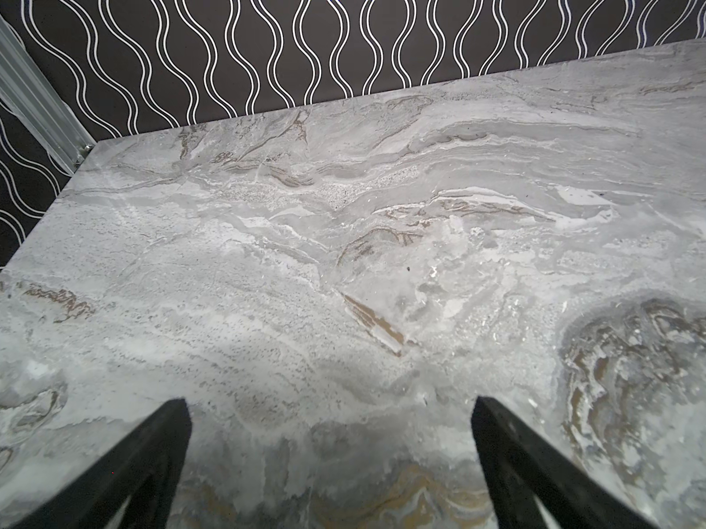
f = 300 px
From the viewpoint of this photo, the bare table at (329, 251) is 22 cm away.
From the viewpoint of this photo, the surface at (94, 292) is 21 cm away.
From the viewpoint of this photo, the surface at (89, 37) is 31 cm away.
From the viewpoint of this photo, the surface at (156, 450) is 8 cm away.
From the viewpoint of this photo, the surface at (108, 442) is 15 cm away.
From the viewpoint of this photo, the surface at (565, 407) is 15 cm away.
